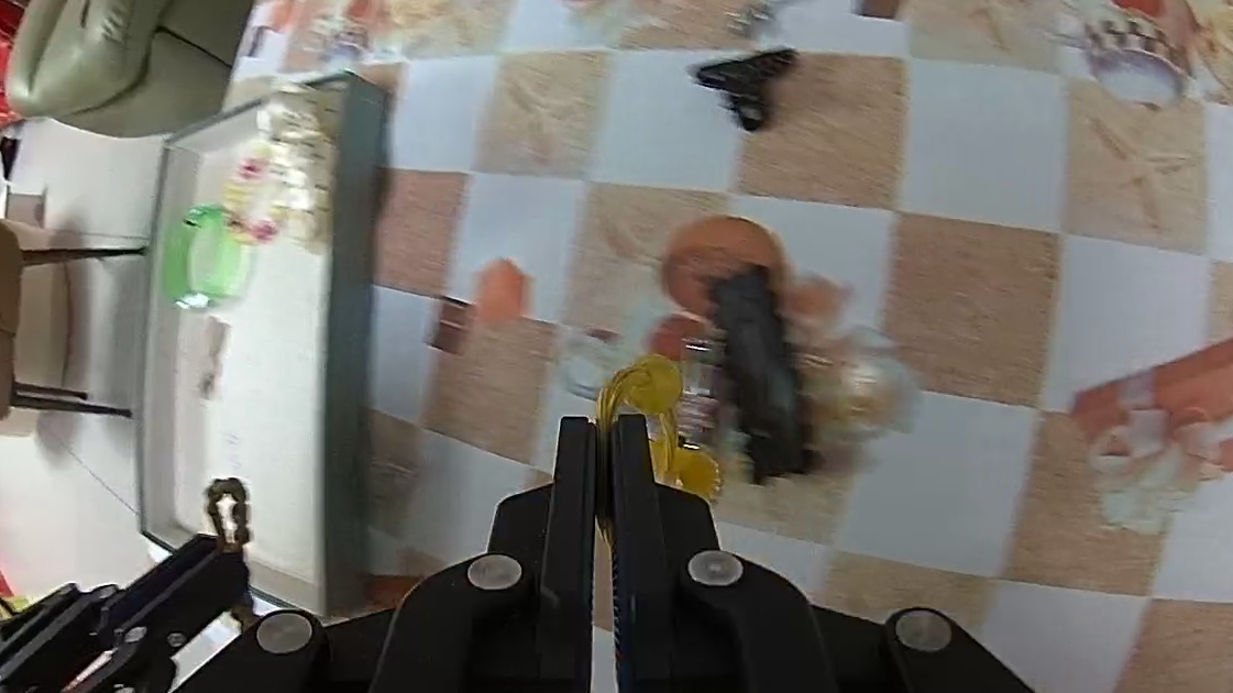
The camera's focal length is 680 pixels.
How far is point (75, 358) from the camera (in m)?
1.719
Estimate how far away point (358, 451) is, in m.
0.324
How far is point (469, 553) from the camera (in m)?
0.296
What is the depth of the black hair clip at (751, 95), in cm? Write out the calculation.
Real size ≈ 2.9 cm
Opposite edges: (743, 59), (759, 129)
Apparent size = √((759 − 743)² + (129 − 59)²) = 72 px
Distance = focal length × real size ÷ apparent size = 680 × 2.9 ÷ 72 = 27.4 cm
